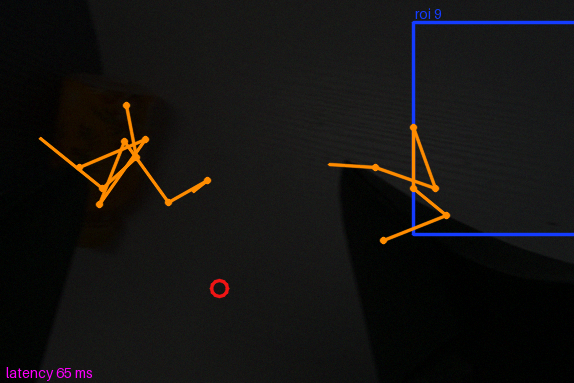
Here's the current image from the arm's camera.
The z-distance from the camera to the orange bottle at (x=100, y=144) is 0.306 m.
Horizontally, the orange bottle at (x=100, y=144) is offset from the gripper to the left.
